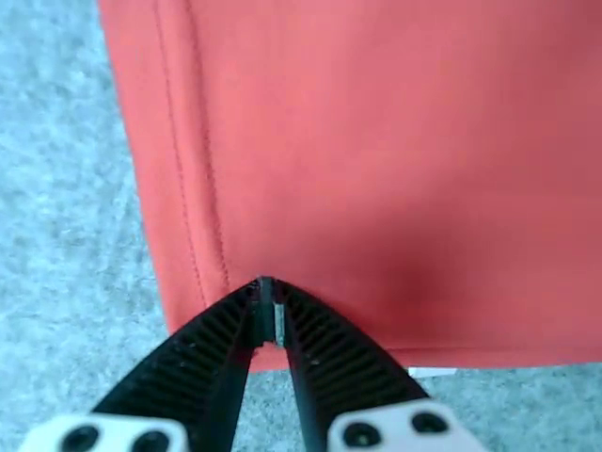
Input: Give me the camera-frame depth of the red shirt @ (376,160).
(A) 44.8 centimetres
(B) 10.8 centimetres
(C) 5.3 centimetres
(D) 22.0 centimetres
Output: (B)
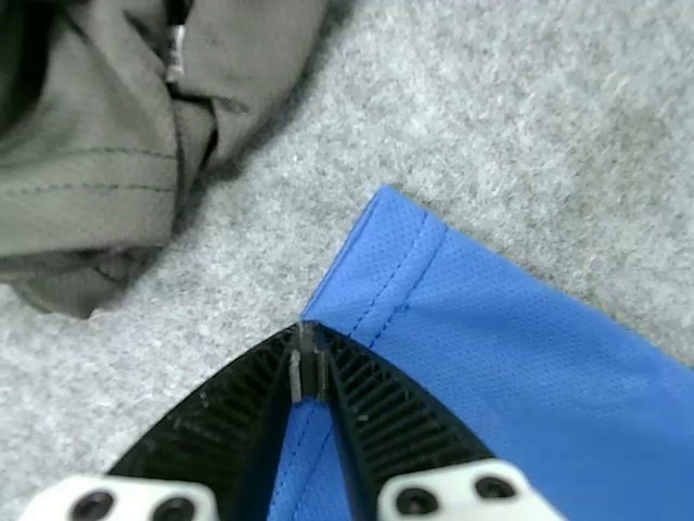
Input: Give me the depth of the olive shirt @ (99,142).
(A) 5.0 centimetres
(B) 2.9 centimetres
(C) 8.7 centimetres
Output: (C)
